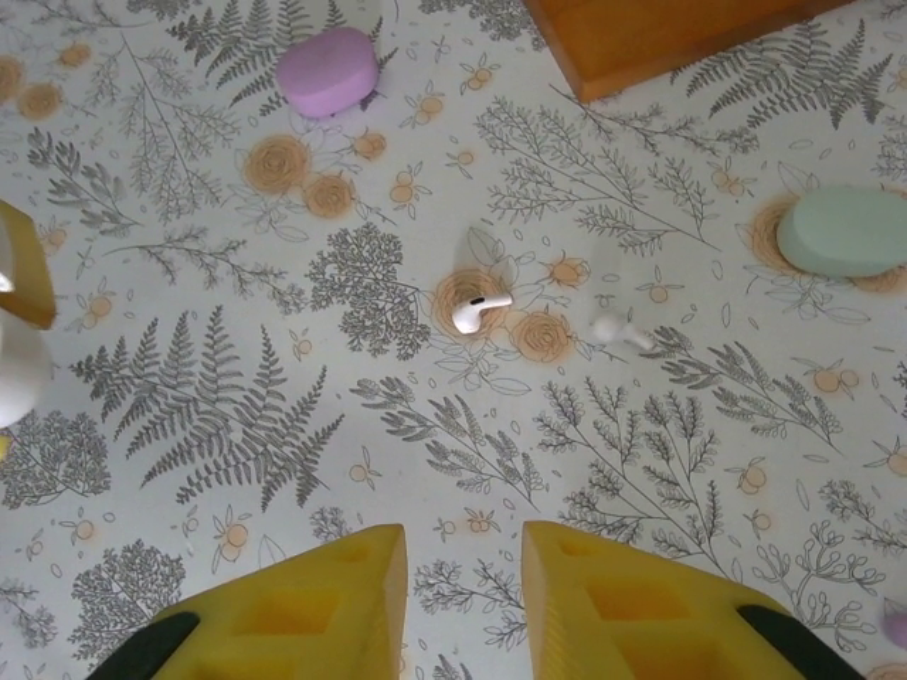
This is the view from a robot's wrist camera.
Can you tell me if the white earbud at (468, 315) is right or left of the small pink pebble case at (329, 71) in this shot?

right

In this gripper camera view, is the small pink pebble case at (329, 71) narrow enough to fit between fingers that open to 2 cm? True or false?

false

The white earbud remains still. In the picture, must the small pink pebble case at (329, 71) travel down or up to get to it?

down

